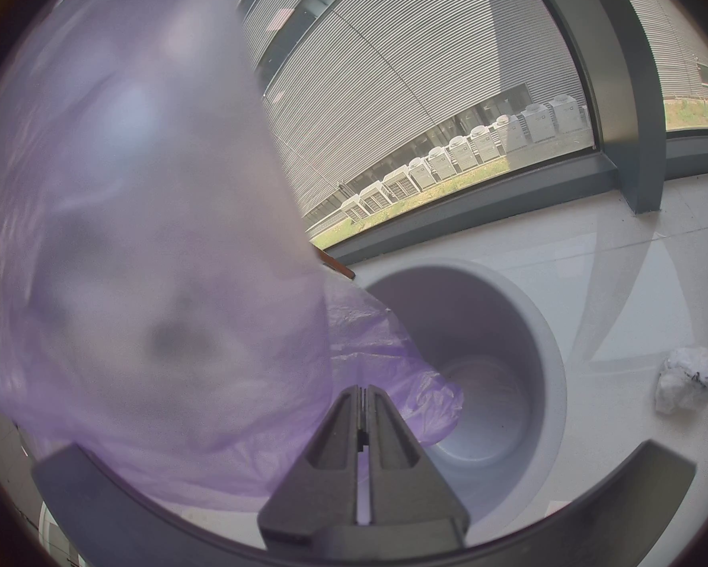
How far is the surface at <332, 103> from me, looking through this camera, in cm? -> 37.8 cm
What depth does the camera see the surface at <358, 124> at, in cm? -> 41.0 cm
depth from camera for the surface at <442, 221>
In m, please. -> 0.458 m
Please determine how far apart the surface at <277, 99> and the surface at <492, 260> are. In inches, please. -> 24.7 in
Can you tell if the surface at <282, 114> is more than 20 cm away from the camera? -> yes
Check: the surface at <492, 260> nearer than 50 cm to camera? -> yes
